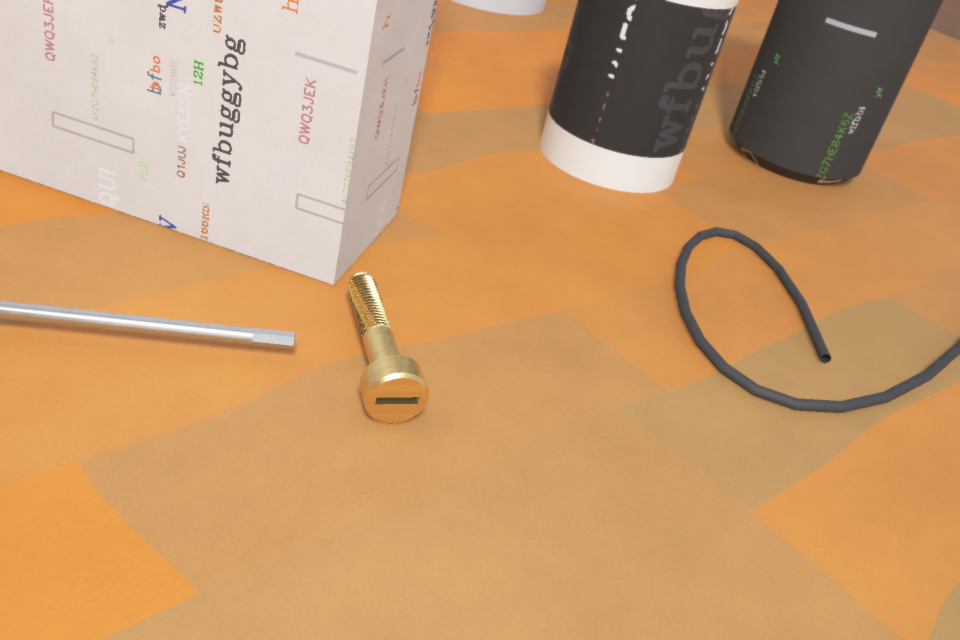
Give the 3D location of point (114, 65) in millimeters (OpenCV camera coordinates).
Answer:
(-97, -67, 246)

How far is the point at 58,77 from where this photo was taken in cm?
25.2

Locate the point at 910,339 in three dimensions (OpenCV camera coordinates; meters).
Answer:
(0.144, 0.007, 0.311)

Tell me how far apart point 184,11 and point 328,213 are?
0.06 meters

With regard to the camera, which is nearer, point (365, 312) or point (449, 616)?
point (449, 616)

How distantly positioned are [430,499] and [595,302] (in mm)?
106

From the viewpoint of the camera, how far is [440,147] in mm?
359

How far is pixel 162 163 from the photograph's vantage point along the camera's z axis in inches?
10.11

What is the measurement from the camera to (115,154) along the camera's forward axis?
260 millimetres

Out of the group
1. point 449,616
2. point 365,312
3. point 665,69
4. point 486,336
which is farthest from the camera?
point 665,69

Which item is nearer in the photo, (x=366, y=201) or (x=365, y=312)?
(x=365, y=312)

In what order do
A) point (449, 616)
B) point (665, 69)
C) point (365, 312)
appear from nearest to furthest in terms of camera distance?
point (449, 616)
point (365, 312)
point (665, 69)

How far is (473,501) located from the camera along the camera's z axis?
8.00 inches

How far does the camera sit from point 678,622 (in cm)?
18.7

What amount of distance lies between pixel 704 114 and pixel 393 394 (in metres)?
0.31

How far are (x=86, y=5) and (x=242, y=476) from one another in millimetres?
133

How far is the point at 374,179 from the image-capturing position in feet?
0.87

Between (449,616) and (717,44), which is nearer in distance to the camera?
(449,616)

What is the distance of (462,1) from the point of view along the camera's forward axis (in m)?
0.53

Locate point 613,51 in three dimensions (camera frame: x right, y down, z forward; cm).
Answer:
(4.8, -9.7, 33.6)

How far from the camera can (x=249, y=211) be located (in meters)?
0.26

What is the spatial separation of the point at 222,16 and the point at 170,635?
14.8cm

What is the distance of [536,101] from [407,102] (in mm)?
164
